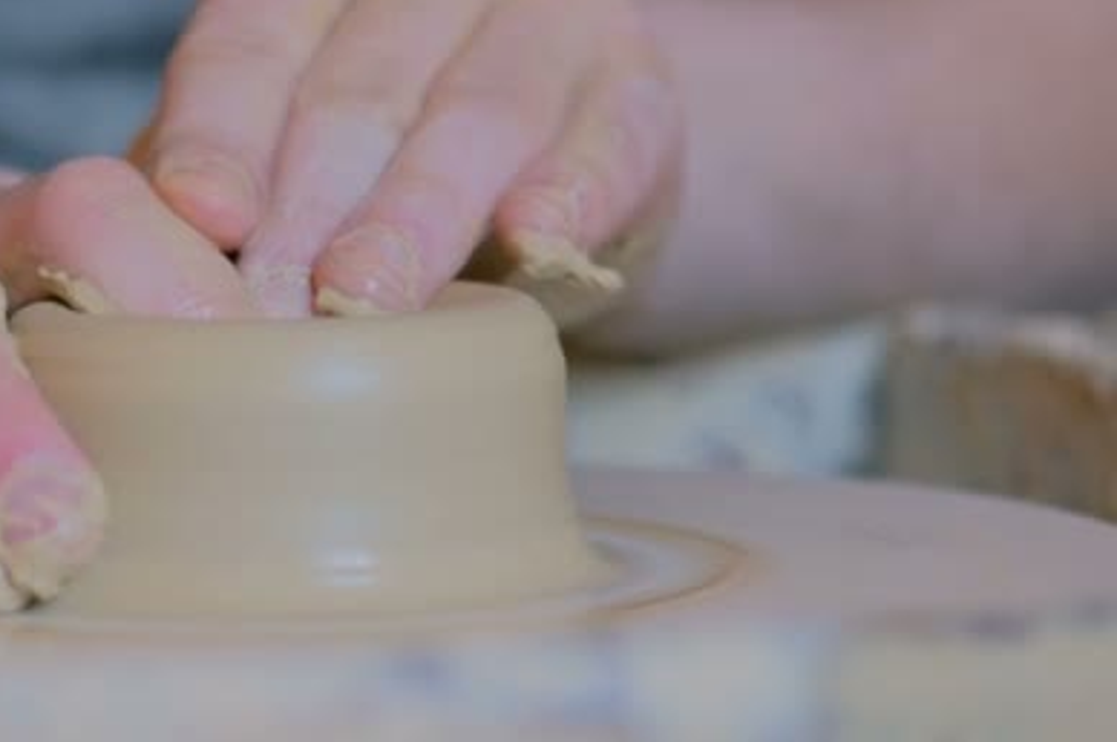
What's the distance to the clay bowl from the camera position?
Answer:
It's roughly 0.803 m from the lens.
